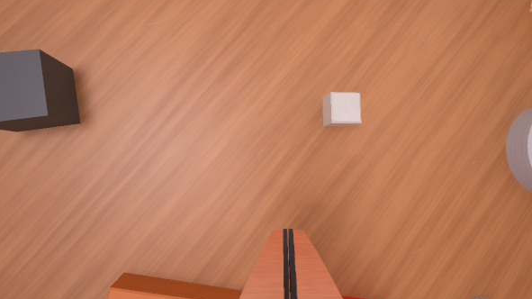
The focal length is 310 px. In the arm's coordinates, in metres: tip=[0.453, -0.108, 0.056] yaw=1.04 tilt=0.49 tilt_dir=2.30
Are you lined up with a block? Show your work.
Block: at (35, 92)
Going straight down, the gripper lands at: (260, 201)
Gap right in the image ≈ -0.153 m
Gap up in the image ≈ 0.082 m
Image right, in the arm's axes = (cos(yaw), sin(yaw)) = (cos(1.04), sin(1.04)) = (0.506, 0.862)
Image up, in the arm's axes = (-sin(yaw), cos(yaw)) = (-0.862, 0.506)
Move = gap right × image right + gap up × image up = -0.153 × (0.506, 0.862) + 0.082 × (-0.862, 0.506) = (-0.148, -0.090) m
Goal = tip + move = (0.453, -0.108) + (-0.148, -0.090) = (0.305, -0.198) m
Distance to move = √((-0.148)² + (-0.090)²) = 0.173 m
Lined up (within 0.02 m)? 0.173 ≥ 0.02, so no
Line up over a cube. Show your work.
Cube: at (341, 109)
Going straight down, the gripper lands at: (260, 201)
Gap right in the image ≈ 0.066 m
Gap up in the image ≈ 0.078 m
Image right, in the arm's axes = (cos(yaw), sin(yaw)) = (cos(1.04), sin(1.04)) = (0.506, 0.862)
Image up, in the arm's axes = (-sin(yaw), cos(yaw)) = (-0.862, 0.506)
Move = gap right × image right + gap up × image up = 0.066 × (0.506, 0.862) + 0.078 × (-0.862, 0.506) = (-0.034, 0.096) m
Goal = tip + move = (0.453, -0.108) + (-0.034, 0.096) = (0.419, -0.012) m
Distance to move = √((-0.034)² + 0.096²) = 0.102 m
Lined up before moving (within 0.02 m)? 0.102 ≥ 0.02, so no
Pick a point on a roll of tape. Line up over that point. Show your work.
Roll of tape: at (526, 149)
Going straight down, the gripper lands at: (260, 201)
Gap right in the image ≈ 0.255 m
Gap up in the image ≈ 0.044 m
Image right, in the arm's axes = (cos(yaw), sin(yaw)) = (cos(1.04), sin(1.04)) = (0.506, 0.862)
Image up, in the arm's axes = (-sin(yaw), cos(yaw)) = (-0.862, 0.506)
Move = gap right × image right + gap up × image up = 0.255 × (0.506, 0.862) + 0.044 × (-0.862, 0.506) = (0.091, 0.242) m
Goal = tip + move = (0.453, -0.108) + (0.091, 0.242) = (0.544, 0.134) m
Distance to move = √(0.091² + 0.242²) = 0.259 m
Lined up before moving (within 0.02 m)? 0.259 ≥ 0.02, so no
